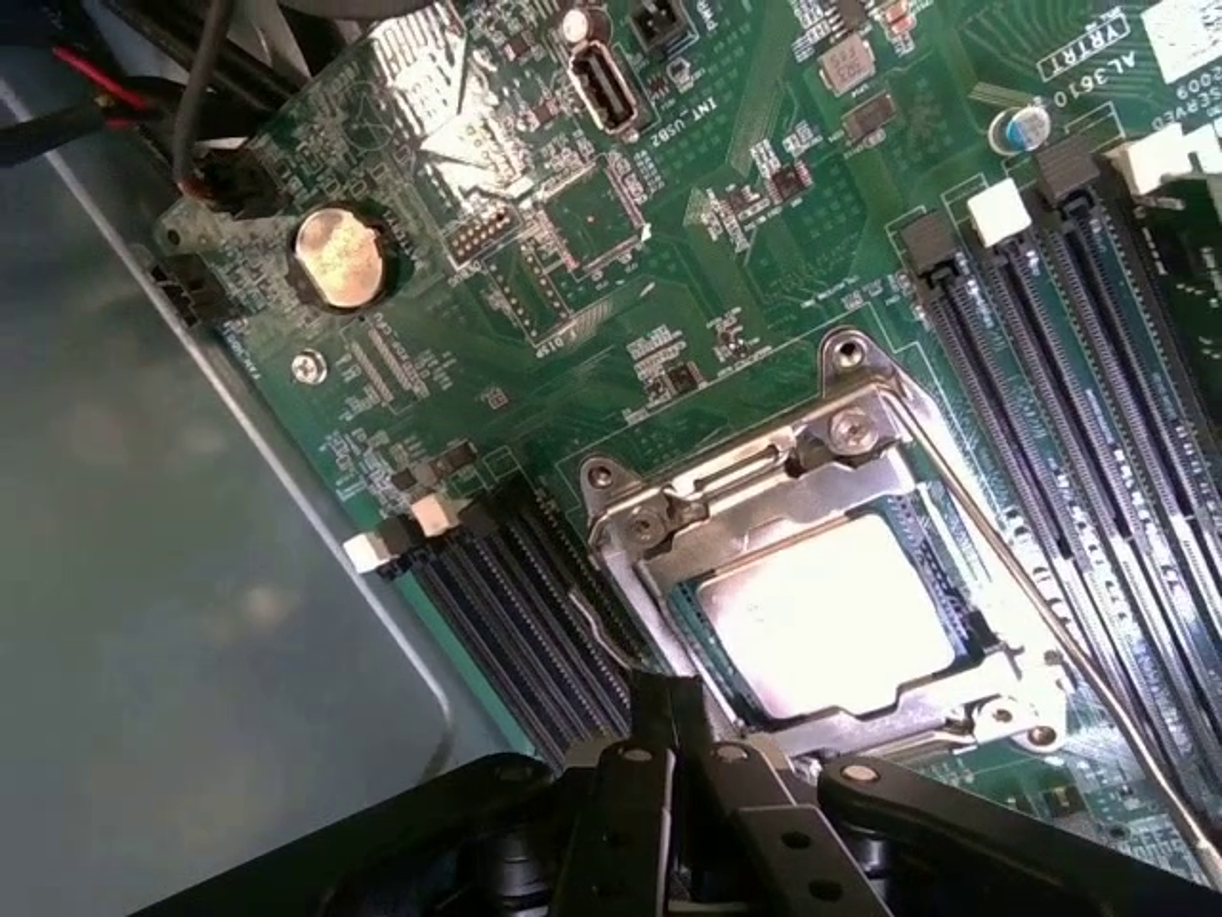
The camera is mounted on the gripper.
Q: I'm wondering whether the cpu seen at (827, 606) is less wide than 10 centimetres. Yes or no?
A: Yes
Q: Tell me the distance between the camera and the motherboard seen at (669, 352).
A: Around 15.0 centimetres
